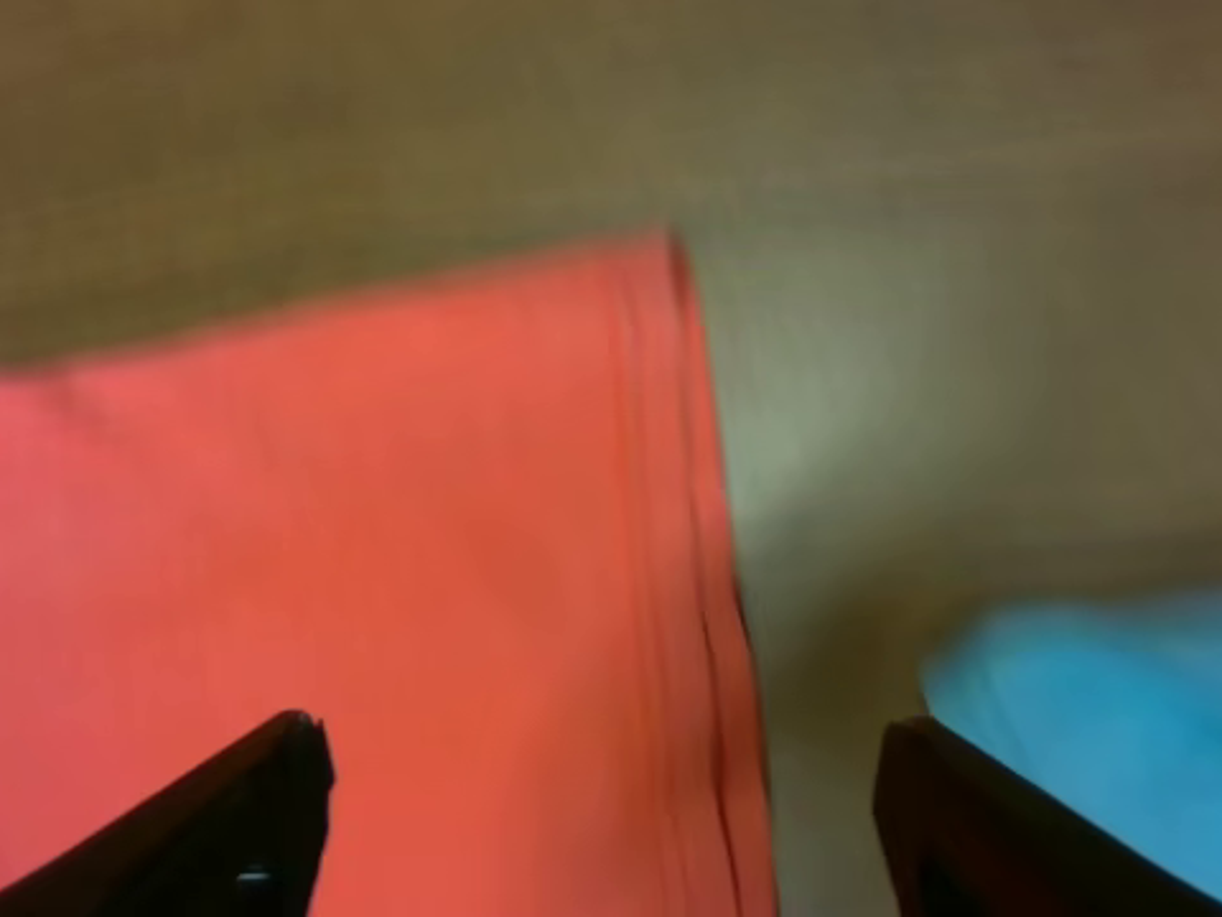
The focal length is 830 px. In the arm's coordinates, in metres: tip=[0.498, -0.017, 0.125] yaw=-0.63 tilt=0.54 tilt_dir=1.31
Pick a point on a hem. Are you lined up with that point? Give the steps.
Hem: at (686, 513)
Going straight down, the gripper lands at: (706, 620)
Gap right in the picture ≈ -0.006 m
Gap up in the picture ≈ 0.028 m
Picture right, in the arm's axes = (cos(yaw), sin(yaw)) = (cos(-0.63), sin(-0.63)) = (0.808, -0.589)
Picture up, in the arm's axes = (-sin(yaw), cos(yaw)) = (0.589, 0.808)
Move = gap right × picture right + gap up × picture up = -0.006 × (0.808, -0.589) + 0.028 × (0.589, 0.808) = (0.012, 0.026) m
Target = tip + move = (0.498, -0.017) + (0.012, 0.026) = (0.510, 0.009) m
Distance to move = √(0.012² + 0.026²) = 0.029 m
Lined up (within 0.02 m)? 0.029 ≥ 0.02, so no
